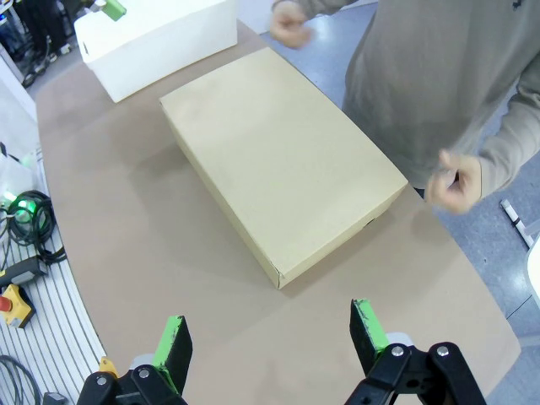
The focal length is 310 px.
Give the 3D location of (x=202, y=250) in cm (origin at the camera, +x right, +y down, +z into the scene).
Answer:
(-9.5, 6.0, 48.4)

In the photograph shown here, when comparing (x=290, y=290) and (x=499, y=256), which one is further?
(x=499, y=256)

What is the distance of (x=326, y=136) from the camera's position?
0.381 m

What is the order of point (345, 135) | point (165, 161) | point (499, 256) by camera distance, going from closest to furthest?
1. point (345, 135)
2. point (165, 161)
3. point (499, 256)

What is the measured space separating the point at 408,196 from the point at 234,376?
1.263ft

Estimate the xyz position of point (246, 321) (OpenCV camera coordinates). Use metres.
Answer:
(-0.023, 0.159, 0.434)

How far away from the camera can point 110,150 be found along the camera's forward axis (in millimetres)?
594

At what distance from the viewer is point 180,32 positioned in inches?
20.46

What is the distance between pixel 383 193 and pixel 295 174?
0.353ft

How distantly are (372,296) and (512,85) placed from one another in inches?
16.15

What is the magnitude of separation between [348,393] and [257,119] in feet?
1.323

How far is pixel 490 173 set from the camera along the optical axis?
35.1 centimetres

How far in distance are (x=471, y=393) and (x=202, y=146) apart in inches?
15.75

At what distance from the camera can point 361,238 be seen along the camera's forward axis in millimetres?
446

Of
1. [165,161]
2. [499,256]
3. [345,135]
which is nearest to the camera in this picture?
[345,135]

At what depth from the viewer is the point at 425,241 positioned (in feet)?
1.392

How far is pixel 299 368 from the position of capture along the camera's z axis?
0.397m

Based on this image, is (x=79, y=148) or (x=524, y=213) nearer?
(x=79, y=148)

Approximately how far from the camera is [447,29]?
1.138 feet

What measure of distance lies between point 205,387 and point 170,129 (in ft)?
1.554

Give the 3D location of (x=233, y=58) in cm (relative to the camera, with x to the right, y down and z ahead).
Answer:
(-6.4, -33.9, 62.1)

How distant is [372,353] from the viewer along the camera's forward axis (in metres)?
0.099

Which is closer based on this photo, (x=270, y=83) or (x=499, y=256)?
(x=270, y=83)
